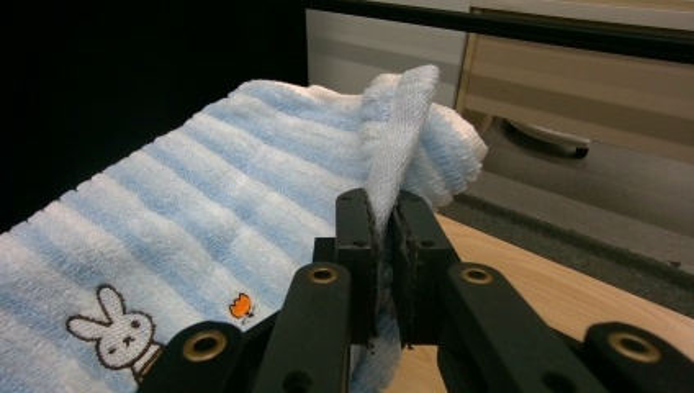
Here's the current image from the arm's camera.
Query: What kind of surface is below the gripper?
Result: A table top
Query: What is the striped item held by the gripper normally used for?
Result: Drying things
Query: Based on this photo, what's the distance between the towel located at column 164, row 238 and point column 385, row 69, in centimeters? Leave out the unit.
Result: 141.0
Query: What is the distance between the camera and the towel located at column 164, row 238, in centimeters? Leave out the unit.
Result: 13.2
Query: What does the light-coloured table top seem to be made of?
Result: Wood
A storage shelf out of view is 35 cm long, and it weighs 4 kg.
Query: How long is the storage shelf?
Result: 35 cm
